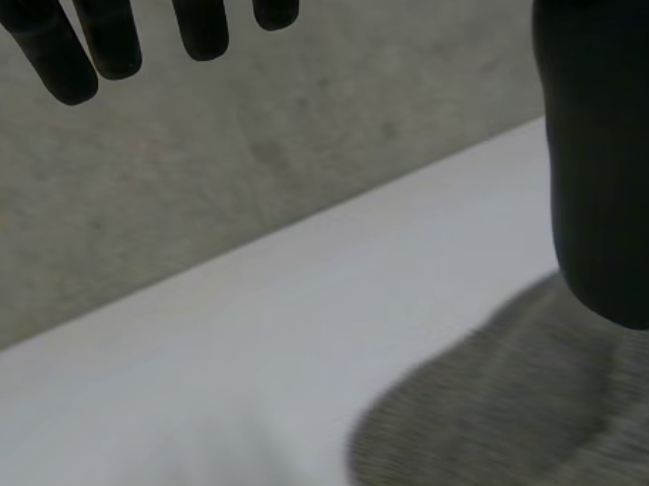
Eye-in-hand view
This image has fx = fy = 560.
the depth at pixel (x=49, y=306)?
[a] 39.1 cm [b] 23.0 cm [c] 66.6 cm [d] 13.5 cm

[c]

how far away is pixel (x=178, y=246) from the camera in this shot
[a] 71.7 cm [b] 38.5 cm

[a]

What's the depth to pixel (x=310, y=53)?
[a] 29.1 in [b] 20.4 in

[a]

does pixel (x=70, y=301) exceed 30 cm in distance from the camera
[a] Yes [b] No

[a]

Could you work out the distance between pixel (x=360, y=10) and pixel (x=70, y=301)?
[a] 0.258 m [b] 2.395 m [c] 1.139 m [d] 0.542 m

[d]

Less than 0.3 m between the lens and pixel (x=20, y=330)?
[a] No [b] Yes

[a]

